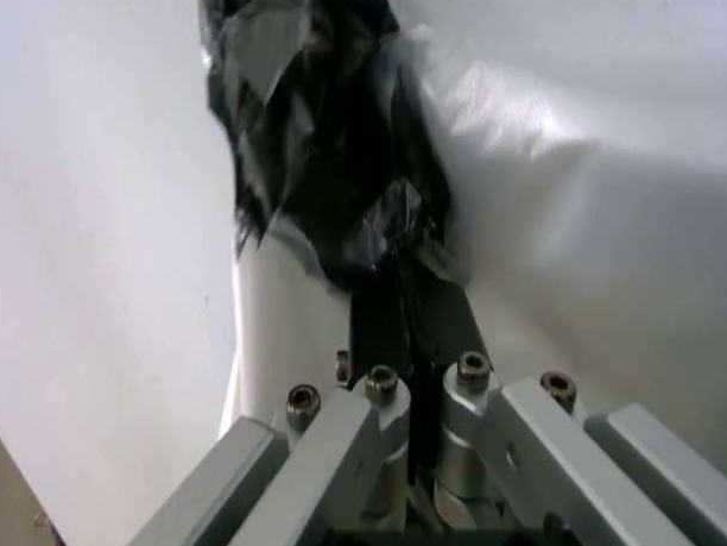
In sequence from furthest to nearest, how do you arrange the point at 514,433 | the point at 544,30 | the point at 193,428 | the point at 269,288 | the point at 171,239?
the point at 193,428, the point at 171,239, the point at 269,288, the point at 544,30, the point at 514,433

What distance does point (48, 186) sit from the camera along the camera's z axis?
26.6 cm

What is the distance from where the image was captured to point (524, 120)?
103 millimetres

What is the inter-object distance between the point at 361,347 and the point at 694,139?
0.271ft

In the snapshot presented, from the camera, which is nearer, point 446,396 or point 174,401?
point 446,396

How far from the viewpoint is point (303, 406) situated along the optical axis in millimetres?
84

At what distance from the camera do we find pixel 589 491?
5.9cm

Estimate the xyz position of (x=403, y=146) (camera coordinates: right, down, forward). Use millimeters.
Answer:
(12, -28, 113)

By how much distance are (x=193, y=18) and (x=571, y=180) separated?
0.499 feet

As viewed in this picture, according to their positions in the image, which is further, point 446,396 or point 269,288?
point 269,288

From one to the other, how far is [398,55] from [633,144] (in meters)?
0.062

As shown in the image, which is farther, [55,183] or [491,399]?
[55,183]

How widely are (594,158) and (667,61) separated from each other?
0.079ft

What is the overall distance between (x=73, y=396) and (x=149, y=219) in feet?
0.845

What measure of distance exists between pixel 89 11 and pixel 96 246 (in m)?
0.120

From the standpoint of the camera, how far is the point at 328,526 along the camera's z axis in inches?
2.52

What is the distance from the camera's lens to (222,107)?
0.117 metres

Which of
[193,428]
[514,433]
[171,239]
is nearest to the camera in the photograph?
[514,433]

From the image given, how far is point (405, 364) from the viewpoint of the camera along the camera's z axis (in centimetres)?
9.5

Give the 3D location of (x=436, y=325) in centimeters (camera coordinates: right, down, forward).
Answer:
(1.9, 1.0, 10.3)

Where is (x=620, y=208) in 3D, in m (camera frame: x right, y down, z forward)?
(0.064, -0.012, 0.096)

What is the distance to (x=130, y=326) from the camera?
27.1 centimetres

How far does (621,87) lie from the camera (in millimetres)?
94
